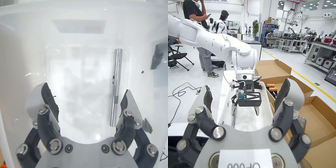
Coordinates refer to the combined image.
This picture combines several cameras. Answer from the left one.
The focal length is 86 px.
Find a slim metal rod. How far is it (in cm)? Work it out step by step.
Pixel: (116, 87)
Edges: (113, 127), (118, 48)
Apparent span = √((118 - 113)² + (127 - 48)²) = 79 px
Real span ≈ 16.3 cm
Distance from the camera = focal length · real span / apparent span = 86 · 16.3 / 79 = 17.7 cm
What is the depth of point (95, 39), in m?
0.154
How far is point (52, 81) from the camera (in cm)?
18.0
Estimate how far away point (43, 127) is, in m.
0.069
